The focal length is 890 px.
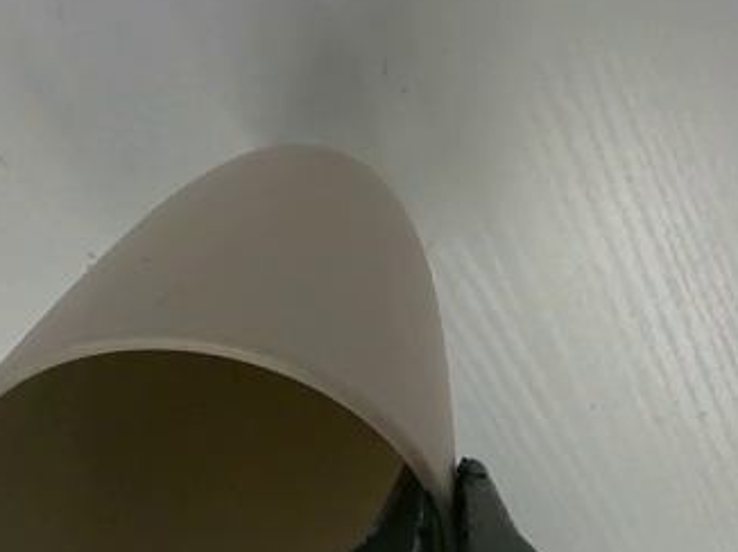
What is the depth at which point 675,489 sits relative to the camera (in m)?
0.270

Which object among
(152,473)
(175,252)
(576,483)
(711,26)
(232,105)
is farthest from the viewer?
(576,483)

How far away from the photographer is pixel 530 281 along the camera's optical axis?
254 mm

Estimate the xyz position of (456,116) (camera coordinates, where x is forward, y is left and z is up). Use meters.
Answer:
(0.242, -0.024, 0.043)

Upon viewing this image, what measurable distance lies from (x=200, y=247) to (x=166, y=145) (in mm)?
119

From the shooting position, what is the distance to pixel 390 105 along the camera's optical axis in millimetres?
243

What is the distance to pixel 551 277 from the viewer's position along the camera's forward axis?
252 millimetres

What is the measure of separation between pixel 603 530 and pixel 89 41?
0.211 m

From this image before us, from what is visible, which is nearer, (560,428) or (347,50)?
(347,50)

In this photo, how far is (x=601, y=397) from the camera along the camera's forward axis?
0.263 metres

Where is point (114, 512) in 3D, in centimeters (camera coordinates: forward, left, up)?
(16.1, 4.6, -4.3)

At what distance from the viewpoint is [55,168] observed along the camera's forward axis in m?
0.261

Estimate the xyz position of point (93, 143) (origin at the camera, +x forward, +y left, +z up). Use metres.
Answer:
(0.257, 0.076, 0.036)

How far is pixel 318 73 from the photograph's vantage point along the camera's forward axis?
0.243 m

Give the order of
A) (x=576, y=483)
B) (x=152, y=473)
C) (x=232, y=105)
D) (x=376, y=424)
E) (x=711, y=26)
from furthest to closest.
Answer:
1. (x=576, y=483)
2. (x=232, y=105)
3. (x=711, y=26)
4. (x=152, y=473)
5. (x=376, y=424)

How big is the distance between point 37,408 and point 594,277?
158 mm

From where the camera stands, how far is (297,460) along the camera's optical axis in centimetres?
18.7

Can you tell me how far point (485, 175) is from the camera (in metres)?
0.246

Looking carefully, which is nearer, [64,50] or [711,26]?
[711,26]

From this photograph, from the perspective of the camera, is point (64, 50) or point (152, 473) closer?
point (152, 473)

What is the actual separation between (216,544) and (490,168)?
12.7cm

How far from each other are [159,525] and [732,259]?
0.559 feet

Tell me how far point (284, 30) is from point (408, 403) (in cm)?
14.3
